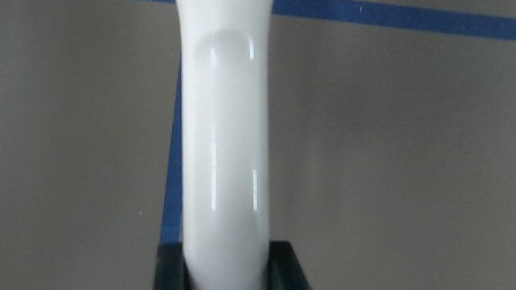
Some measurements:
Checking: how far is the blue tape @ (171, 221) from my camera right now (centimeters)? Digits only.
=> 26.2
